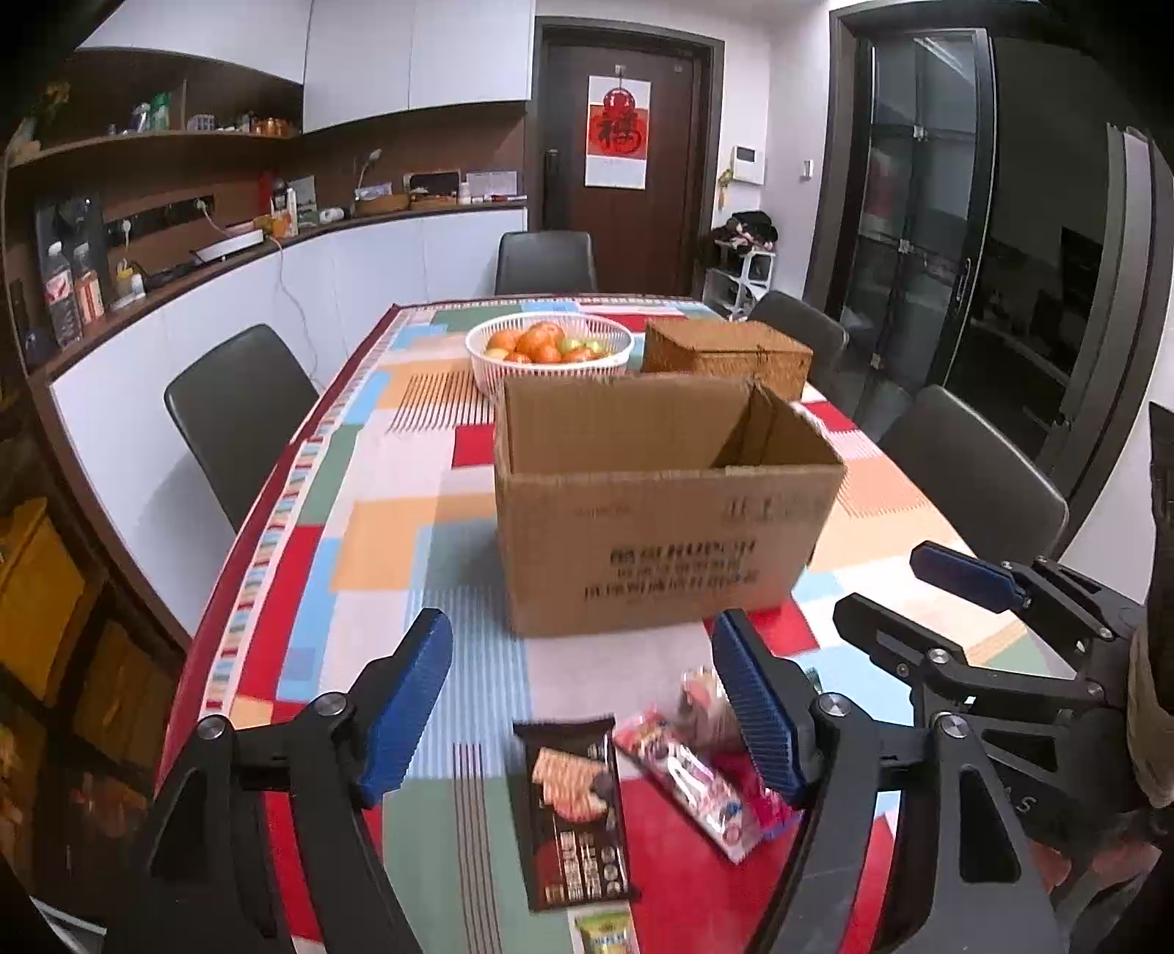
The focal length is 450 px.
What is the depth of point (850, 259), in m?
1.497
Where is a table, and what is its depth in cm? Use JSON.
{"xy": [381, 529], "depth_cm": 42.0}
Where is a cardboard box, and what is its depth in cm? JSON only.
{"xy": [660, 507], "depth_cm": 26.0}
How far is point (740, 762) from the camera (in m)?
0.243
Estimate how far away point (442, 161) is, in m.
1.610
